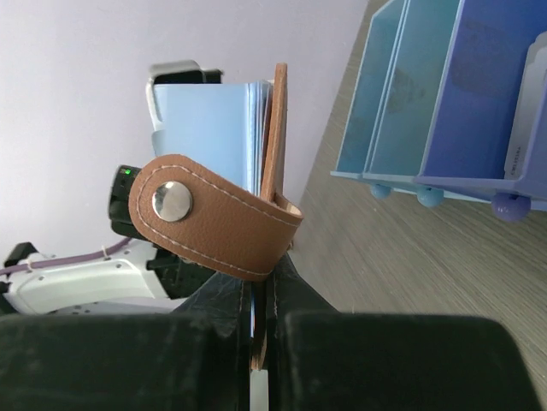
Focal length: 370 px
- Where along the depth axis is the spot at (314, 195), counting from the camera (mm)?
- 639 mm
- Find the difference in distance from the camera, the spot at (342, 182) versus the spot at (56, 287). I need it in mm.
- 128 mm
- When you look at this photo, can you tell me which of the two, the spot at (255, 156) or the spot at (203, 305), is positioned farther away from the camera that took it?
- the spot at (255, 156)
- How far away from the viewer does the spot at (115, 193) sit (mm)?
- 342 mm
- How far does the camera sit from the spot at (442, 356) (mm)?
- 32 mm
